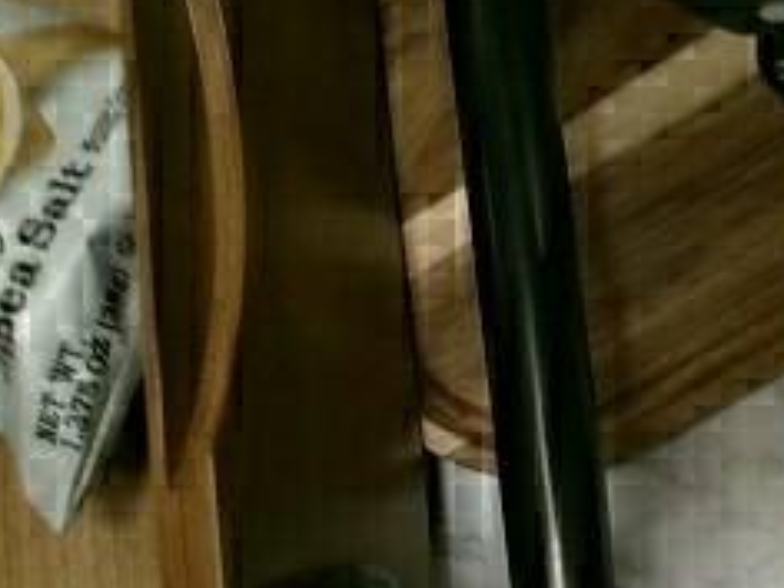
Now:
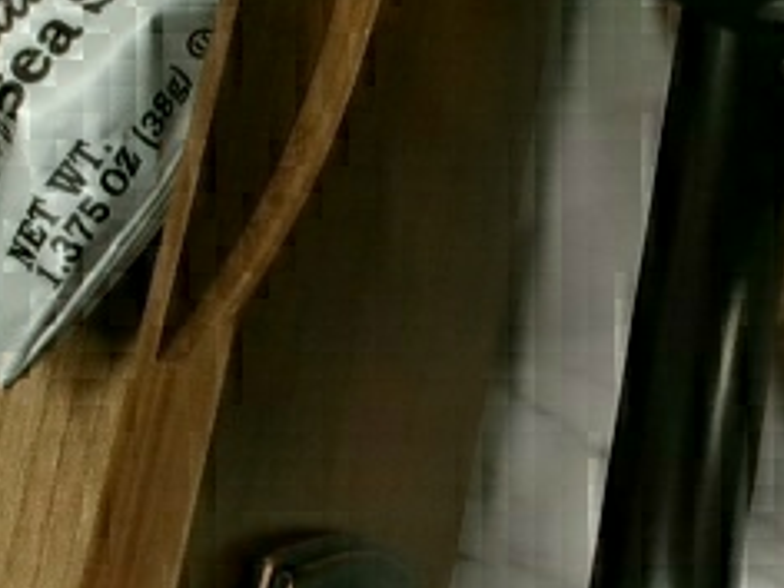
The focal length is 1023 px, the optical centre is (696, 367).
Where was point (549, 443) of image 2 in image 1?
hidden
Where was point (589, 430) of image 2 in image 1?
hidden
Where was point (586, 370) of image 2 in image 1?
hidden
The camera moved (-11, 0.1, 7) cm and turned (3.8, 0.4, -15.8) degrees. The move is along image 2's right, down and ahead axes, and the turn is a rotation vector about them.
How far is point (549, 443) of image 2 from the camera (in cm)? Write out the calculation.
Match in image 1: hidden, so can't triangulate
Depth ≈ 23.0 cm
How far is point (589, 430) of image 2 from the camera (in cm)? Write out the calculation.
Match in image 1: hidden, so can't triangulate
Depth ≈ 22.9 cm
